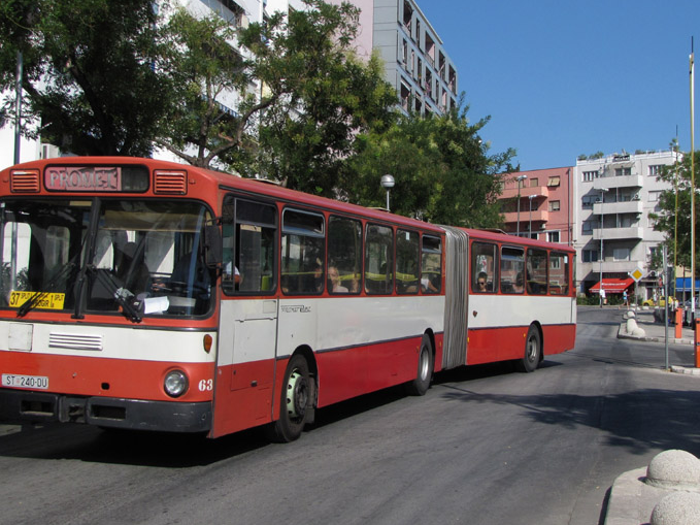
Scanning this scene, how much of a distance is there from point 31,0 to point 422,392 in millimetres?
8829

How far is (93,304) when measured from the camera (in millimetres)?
7324

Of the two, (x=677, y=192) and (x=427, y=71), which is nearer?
(x=677, y=192)

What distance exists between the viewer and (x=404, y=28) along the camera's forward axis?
199ft

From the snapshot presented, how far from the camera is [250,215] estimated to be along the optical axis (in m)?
8.20

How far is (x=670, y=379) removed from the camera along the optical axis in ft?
57.1

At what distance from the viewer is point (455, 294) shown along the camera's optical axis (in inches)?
619

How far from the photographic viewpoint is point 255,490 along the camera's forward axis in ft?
22.4

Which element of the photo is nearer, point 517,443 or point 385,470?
point 385,470

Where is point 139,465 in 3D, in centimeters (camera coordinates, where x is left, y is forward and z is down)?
(206, 770, 198)

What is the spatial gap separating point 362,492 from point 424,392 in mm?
7327

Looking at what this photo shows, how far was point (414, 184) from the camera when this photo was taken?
27.9 metres

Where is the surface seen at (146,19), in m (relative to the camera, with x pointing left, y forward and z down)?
(3.60, 13.86, -4.32)

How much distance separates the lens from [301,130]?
21.1m

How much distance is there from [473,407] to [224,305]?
20.2 ft

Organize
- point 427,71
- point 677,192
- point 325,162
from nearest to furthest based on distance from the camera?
point 325,162 < point 677,192 < point 427,71

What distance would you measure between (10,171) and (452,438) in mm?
5849

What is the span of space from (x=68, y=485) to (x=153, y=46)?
921cm

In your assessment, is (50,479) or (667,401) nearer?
(50,479)

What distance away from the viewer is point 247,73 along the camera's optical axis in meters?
22.1

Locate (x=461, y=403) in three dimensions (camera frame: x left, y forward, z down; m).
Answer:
(-1.82, 13.00, 2.31)

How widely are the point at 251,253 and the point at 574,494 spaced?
389 centimetres

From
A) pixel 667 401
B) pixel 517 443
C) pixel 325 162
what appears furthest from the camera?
pixel 325 162
